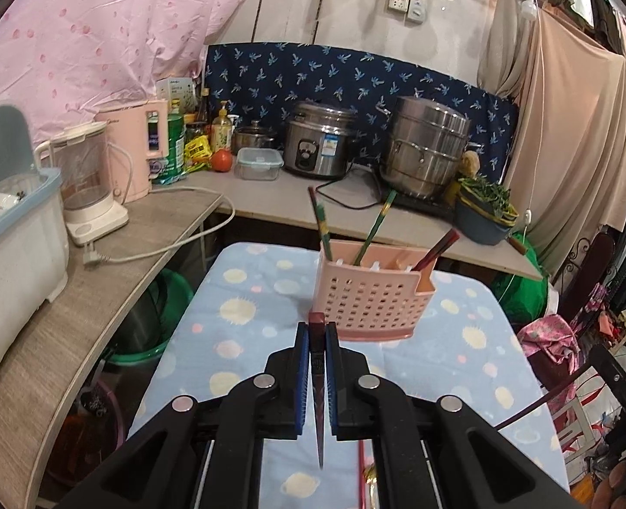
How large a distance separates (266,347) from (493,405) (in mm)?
392

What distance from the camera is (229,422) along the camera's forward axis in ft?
0.189

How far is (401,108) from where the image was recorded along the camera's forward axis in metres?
0.730

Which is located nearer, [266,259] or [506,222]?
[266,259]

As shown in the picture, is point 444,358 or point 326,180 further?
point 326,180

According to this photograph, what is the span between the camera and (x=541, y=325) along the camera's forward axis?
77.5 cm

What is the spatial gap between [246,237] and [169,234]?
11.37 inches

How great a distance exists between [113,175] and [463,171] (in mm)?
1137

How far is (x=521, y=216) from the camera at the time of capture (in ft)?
3.058

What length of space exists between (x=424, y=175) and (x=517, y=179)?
0.594 metres

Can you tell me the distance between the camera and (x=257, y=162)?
2.584 ft

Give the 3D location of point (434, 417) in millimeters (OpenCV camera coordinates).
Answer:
(35, 46, 60)

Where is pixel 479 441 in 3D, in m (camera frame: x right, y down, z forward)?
(0.043, 0.048, 0.046)

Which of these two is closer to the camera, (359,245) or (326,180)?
(359,245)

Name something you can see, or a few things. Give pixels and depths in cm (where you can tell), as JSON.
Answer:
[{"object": "kettle", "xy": [90, 187]}, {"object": "wooden counter", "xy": [99, 282], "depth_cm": 32.6}, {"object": "rice cooker", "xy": [321, 139], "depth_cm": 81.9}, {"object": "pink perforated utensil basket", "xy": [372, 302], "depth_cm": 37.4}, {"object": "white tub", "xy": [8, 248]}, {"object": "steel steamer pot", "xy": [429, 148], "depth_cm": 71.4}]

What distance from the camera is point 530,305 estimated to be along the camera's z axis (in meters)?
0.803

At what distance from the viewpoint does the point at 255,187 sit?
30.74 inches

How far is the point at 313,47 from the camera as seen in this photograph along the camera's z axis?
2.812 feet
